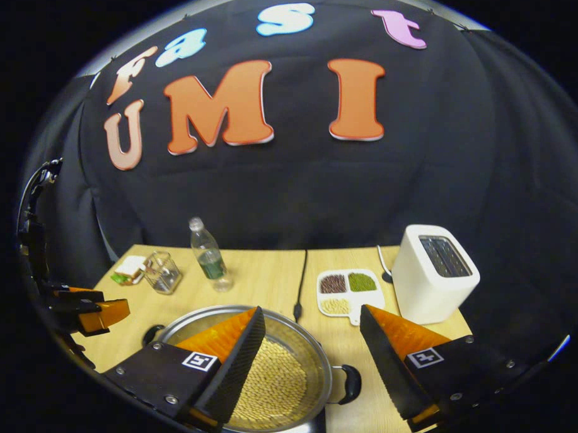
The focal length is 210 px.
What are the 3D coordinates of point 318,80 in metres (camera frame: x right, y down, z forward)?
(0.055, -0.342, 0.348)

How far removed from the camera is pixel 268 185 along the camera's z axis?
533 millimetres

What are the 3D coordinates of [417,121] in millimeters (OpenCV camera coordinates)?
(318, -284, 384)

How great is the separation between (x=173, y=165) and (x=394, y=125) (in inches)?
23.76

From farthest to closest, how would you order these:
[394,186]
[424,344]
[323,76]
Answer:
1. [394,186]
2. [323,76]
3. [424,344]

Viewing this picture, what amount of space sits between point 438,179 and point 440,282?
0.402 meters

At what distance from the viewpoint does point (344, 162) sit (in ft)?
1.578

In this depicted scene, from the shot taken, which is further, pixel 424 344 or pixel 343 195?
pixel 343 195

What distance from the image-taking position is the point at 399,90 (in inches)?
13.30

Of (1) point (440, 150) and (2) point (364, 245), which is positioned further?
(2) point (364, 245)

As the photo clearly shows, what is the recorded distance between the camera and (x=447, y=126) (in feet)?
1.221

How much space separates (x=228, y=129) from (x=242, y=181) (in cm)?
16.2

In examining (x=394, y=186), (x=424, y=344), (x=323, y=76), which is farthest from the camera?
(x=394, y=186)

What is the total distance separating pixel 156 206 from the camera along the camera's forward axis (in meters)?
0.594

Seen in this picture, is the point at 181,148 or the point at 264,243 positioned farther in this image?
the point at 264,243

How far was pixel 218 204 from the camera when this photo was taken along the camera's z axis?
1.877 ft

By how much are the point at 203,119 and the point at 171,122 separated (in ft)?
0.378

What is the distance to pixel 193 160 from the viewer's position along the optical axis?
0.480m

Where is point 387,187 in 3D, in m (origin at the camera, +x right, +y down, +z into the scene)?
(0.274, -0.094, 0.515)

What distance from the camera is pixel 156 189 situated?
21.66 inches

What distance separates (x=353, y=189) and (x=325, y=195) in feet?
0.266

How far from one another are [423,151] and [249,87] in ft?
1.559

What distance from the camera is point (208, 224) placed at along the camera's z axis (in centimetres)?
61.9
